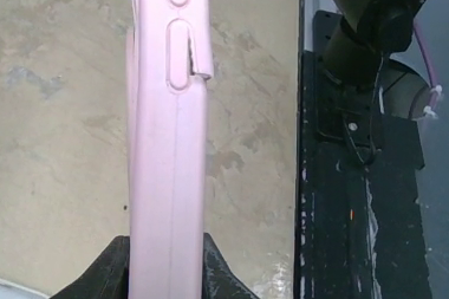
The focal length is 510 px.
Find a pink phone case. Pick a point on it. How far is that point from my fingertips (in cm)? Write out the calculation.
Where the fingertips would meet: pixel (165, 245), depth ≈ 14.8 cm
Pink phone case: pixel (168, 47), depth ≈ 8.3 cm
Forward = object depth - fingertip depth = 8.3 - 14.8 = -6.5 cm
Right of the fingertips ≈ 0.4 cm
Down from the fingertips ≈ -4.3 cm
Distance = √(forward² + right² + down²) = √((-6.5)² + 0.4² + (-4.3)²) = 7.8 cm
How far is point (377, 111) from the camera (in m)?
0.529
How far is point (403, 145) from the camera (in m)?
0.510
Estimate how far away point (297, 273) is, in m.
0.420
